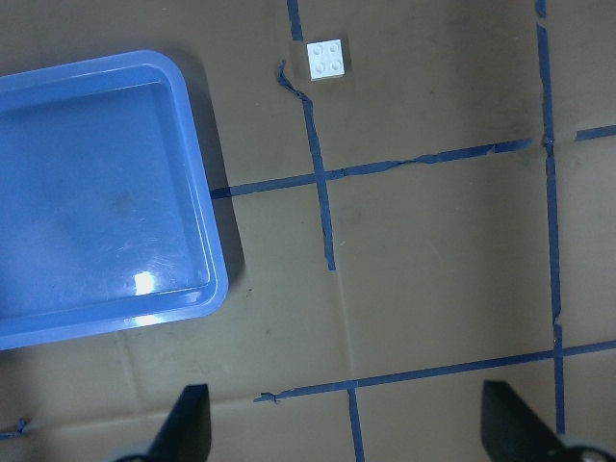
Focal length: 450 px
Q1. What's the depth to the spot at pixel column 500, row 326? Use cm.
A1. 49.8 centimeters

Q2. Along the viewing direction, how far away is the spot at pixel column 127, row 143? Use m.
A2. 0.454 meters

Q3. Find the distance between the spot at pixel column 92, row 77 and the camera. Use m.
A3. 0.421 meters

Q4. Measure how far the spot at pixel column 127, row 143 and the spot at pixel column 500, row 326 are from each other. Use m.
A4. 0.445 meters

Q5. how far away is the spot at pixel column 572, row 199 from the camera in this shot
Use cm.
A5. 46.9 centimeters

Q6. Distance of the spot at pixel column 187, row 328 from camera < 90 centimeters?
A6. yes

